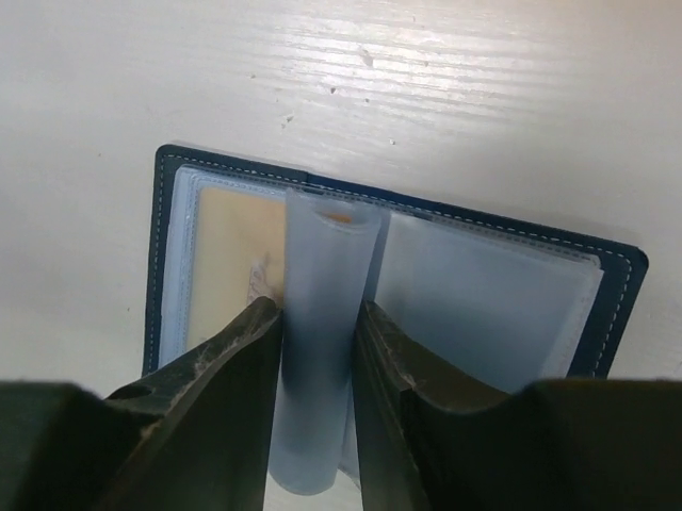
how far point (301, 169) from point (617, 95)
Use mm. 95
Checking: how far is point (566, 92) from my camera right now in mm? 132
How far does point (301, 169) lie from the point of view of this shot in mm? 156
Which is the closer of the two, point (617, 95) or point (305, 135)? point (617, 95)
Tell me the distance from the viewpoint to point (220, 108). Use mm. 159
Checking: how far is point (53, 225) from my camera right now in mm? 188
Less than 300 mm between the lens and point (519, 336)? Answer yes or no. Yes.
